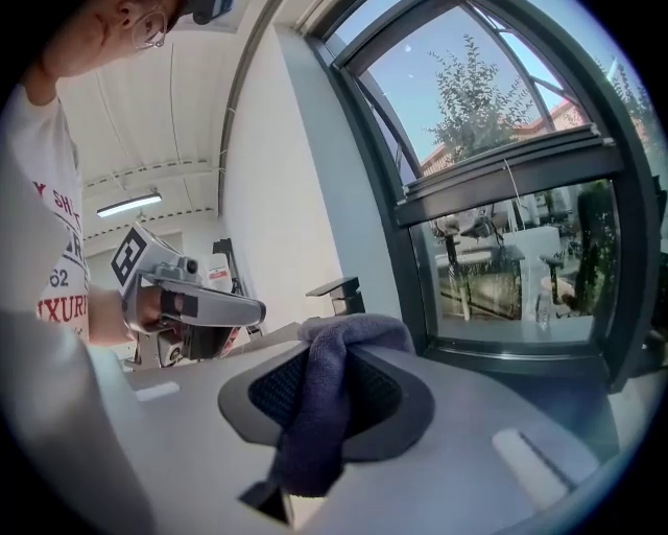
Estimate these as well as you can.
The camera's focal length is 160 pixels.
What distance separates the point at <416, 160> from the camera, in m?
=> 0.462 metres.
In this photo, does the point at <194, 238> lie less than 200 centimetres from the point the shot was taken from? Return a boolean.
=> False
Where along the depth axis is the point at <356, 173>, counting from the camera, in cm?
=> 47.8 centimetres.
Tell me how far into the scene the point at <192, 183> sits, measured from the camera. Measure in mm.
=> 2142 millimetres.
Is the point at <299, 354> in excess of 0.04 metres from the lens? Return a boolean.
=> True
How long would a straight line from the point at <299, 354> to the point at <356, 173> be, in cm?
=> 53.8 centimetres.
